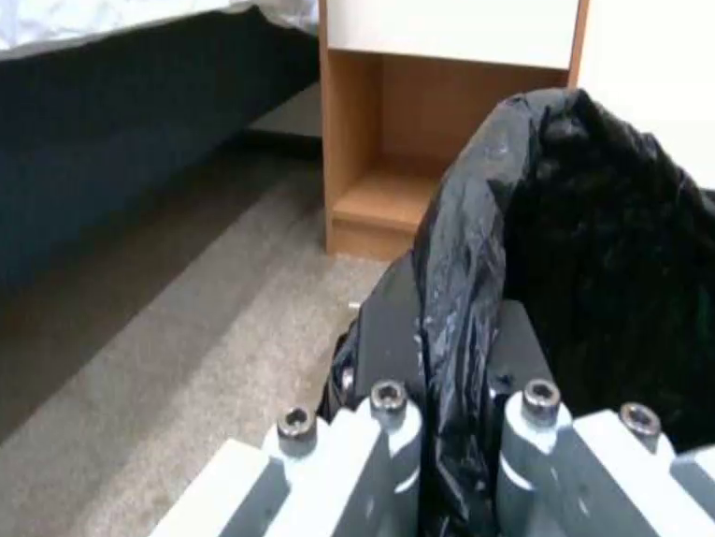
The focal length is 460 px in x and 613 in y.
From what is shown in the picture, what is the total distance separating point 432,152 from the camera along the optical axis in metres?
1.073

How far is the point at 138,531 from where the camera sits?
0.472m

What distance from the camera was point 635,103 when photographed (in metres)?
0.956

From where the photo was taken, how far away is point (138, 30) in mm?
517

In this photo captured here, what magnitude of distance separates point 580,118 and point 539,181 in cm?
2.3

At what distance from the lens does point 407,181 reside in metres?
0.954

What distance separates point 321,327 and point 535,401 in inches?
25.19

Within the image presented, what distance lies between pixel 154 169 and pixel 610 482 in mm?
592

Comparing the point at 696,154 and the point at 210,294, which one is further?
the point at 696,154

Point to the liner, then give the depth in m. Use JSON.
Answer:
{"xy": [453, 481], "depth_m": 0.089}

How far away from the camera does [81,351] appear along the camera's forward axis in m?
0.674

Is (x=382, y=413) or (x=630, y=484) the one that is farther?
(x=382, y=413)

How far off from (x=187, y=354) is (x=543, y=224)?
0.602 m

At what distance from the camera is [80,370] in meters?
0.645

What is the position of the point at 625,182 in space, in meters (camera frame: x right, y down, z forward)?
(0.106, -0.025, 0.172)

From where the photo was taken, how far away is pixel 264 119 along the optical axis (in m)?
1.282

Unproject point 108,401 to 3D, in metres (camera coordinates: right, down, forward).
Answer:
(-0.317, 0.129, 0.601)

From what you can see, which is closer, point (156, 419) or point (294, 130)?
point (156, 419)
